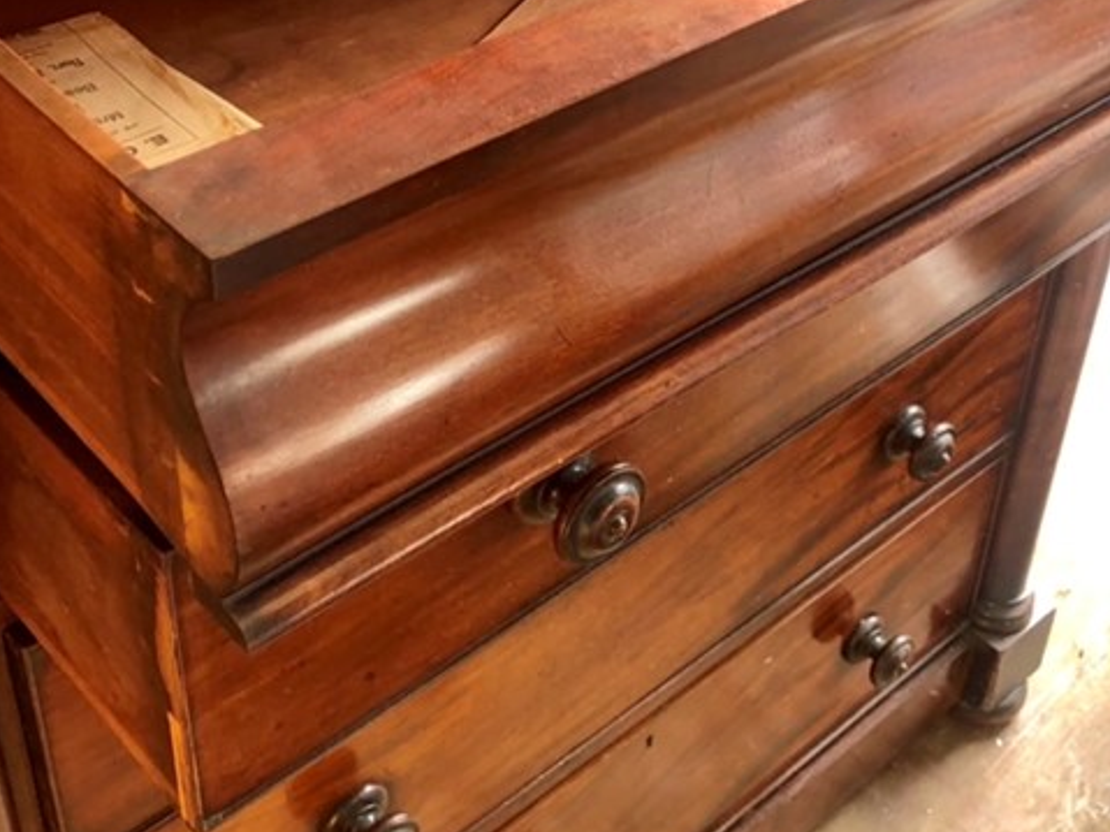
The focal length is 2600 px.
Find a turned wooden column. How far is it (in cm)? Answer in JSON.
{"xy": [1027, 494], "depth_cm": 224.6}
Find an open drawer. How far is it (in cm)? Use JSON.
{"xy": [687, 68], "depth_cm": 142.5}
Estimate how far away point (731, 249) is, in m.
1.505
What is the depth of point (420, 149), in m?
1.344
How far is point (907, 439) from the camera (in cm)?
198.6
